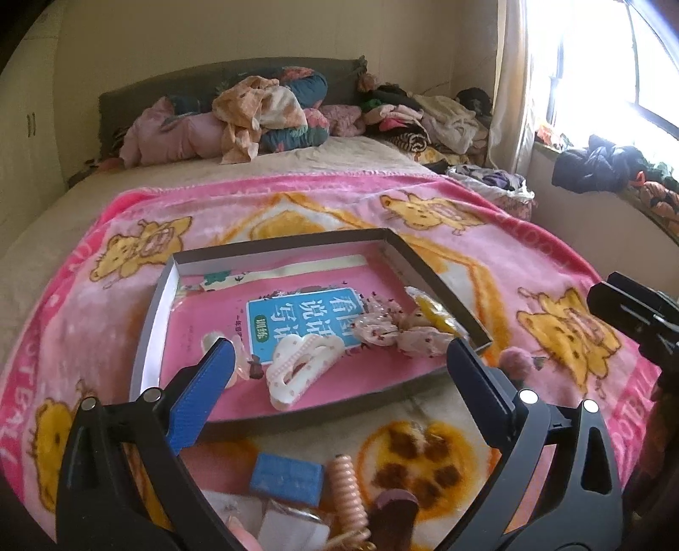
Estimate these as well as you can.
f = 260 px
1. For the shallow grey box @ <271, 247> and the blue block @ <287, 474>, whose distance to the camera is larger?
the shallow grey box
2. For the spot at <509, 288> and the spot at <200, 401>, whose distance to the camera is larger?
the spot at <509, 288>
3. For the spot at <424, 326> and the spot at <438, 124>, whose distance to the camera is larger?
the spot at <438, 124>
